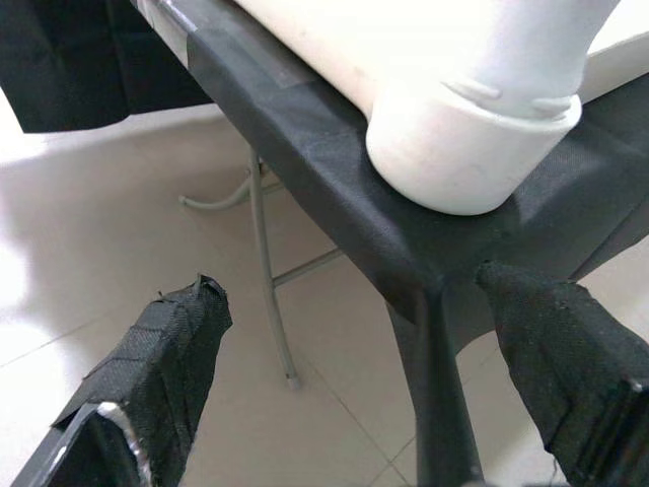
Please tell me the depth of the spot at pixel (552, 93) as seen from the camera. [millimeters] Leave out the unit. 105
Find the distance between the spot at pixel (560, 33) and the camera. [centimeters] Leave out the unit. 9.4
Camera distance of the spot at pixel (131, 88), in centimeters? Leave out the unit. 79.1
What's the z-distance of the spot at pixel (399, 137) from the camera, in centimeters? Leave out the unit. 13.3
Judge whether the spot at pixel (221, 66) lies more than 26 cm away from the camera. no
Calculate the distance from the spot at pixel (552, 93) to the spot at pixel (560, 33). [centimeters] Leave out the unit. 1.5
